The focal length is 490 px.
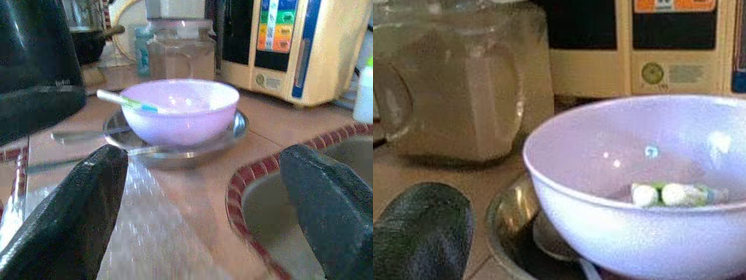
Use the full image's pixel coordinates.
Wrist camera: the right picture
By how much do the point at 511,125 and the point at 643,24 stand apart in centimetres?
14.6

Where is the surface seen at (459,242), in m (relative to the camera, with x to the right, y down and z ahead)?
(-0.019, 0.020, 0.094)

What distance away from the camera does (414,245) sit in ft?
0.26

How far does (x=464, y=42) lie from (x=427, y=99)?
5.1 centimetres

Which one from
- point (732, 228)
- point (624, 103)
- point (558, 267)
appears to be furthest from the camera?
point (624, 103)

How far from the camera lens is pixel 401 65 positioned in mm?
354

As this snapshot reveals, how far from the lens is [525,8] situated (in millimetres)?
366

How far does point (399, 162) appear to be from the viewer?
39.7cm

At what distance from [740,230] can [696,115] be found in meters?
0.13

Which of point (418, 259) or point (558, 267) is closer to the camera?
point (418, 259)

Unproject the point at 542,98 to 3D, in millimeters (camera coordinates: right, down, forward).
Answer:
(-13, -33, 398)

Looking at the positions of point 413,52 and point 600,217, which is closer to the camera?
point 600,217

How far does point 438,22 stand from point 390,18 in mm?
35

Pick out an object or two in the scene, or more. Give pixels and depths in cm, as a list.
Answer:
- shiny metal plate (569,278): 21.8 cm

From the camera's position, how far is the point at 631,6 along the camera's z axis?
0.41 meters

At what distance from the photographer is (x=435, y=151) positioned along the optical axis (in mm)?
370

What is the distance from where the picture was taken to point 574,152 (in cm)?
27.0

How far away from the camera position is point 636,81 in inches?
17.06
